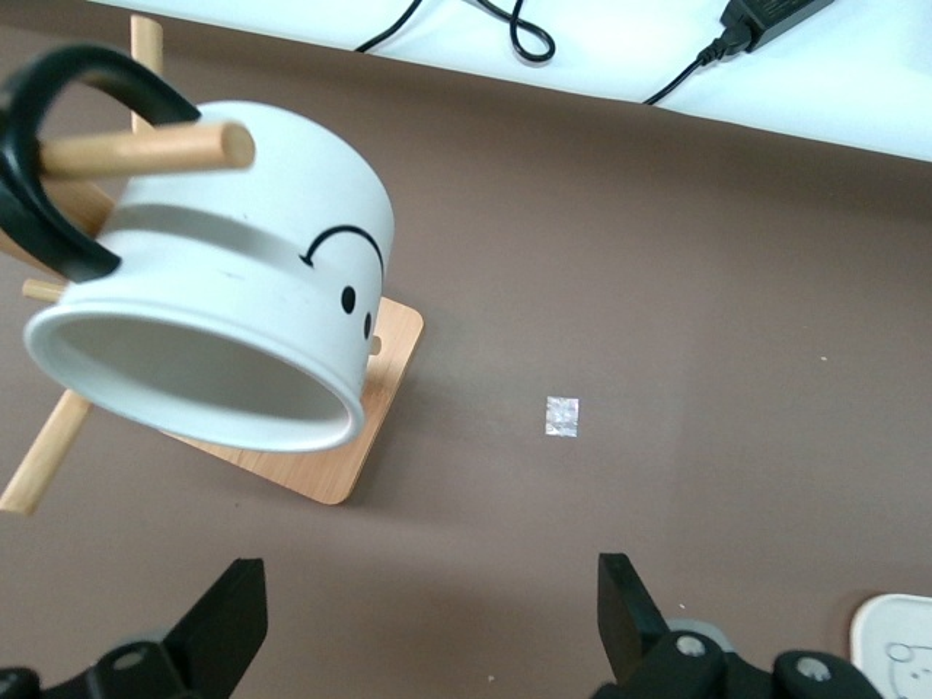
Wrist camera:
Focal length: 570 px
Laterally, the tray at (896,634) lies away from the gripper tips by 31.7 centimeters to the right.
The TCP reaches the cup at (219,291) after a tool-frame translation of 5.2 centimeters to the left, 8.0 centimeters up and 1.7 centimeters back.
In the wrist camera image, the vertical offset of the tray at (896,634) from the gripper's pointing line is 15.9 centimeters down.
